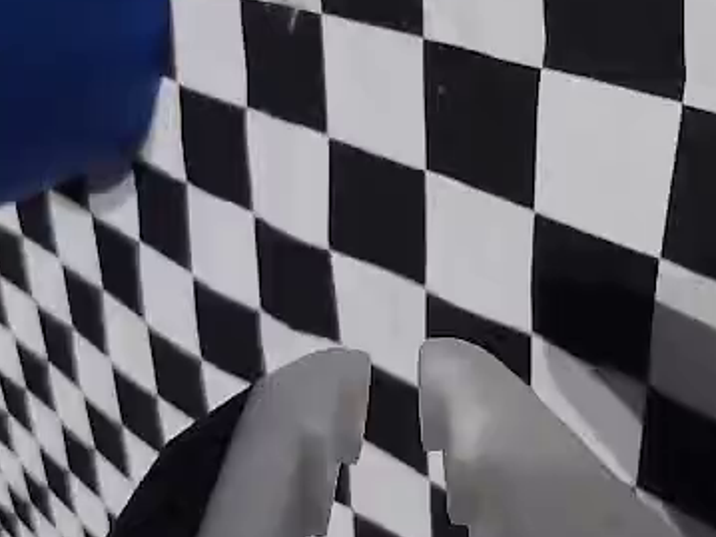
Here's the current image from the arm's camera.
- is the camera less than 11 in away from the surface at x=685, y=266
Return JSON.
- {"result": true}
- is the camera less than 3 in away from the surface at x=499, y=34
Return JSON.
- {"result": false}
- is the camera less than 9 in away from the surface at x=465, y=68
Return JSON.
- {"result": true}
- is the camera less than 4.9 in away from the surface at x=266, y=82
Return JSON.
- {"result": false}
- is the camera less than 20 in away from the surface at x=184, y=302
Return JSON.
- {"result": true}
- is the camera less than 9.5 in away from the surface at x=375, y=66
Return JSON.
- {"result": true}
